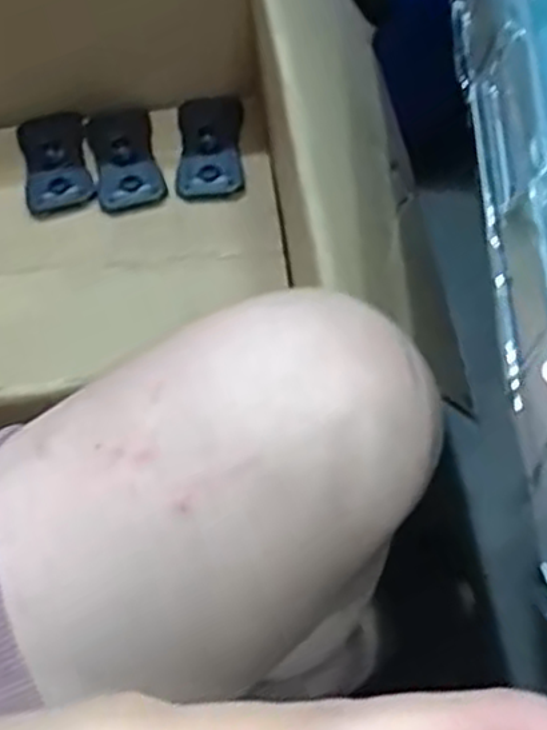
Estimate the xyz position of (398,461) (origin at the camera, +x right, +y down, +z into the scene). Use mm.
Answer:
(41, 31, 297)

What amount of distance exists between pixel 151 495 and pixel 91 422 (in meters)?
0.040

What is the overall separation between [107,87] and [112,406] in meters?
0.599

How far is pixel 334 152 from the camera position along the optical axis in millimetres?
551

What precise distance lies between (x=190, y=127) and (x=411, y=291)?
0.350 meters

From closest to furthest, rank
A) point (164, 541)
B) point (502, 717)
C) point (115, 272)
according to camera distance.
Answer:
point (502, 717) < point (164, 541) < point (115, 272)

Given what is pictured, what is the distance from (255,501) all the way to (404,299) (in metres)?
0.279

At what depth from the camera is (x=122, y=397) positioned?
0.991 ft

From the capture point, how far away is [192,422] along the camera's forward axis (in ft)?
0.932

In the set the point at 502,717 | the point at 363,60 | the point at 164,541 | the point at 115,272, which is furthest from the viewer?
the point at 115,272

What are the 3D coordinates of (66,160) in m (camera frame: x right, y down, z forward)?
(-0.188, -0.185, 0.787)

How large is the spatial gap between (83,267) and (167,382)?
492 mm

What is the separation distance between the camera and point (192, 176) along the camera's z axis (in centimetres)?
77.6

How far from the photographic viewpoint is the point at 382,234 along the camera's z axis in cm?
55.2

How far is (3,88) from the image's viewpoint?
2.640 ft

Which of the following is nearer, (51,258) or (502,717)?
(502,717)

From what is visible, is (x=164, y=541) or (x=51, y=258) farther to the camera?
(x=51, y=258)

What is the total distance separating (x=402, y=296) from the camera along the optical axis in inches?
21.03

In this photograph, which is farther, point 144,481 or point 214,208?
point 214,208

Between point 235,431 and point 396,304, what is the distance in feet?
0.862

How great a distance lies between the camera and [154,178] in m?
0.778

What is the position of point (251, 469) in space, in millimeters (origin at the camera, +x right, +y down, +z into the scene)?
(-7, 31, 281)

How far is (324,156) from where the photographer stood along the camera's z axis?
533 mm
